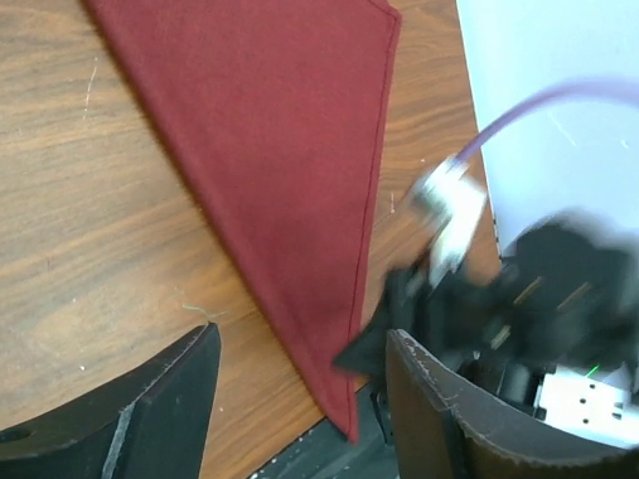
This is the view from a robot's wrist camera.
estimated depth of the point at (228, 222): 41 centimeters
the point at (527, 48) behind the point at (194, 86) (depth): 29 centimeters
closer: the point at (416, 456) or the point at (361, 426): The point at (416, 456)
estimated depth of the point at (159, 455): 9 centimeters
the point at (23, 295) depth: 31 centimeters
